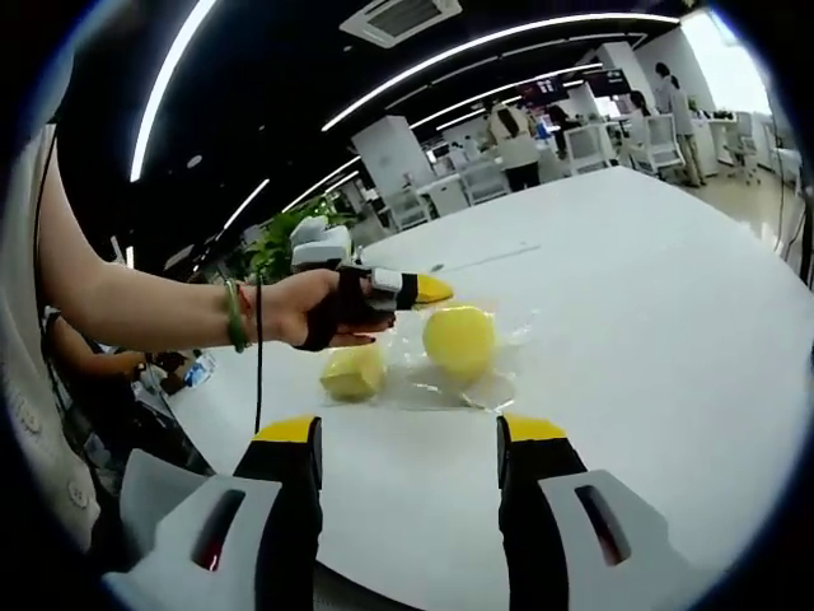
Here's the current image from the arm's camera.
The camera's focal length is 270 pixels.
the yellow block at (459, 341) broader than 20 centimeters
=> No
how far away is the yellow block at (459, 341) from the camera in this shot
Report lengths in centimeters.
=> Looking through the camera, the yellow block at (459, 341) is about 28.7 centimeters away.
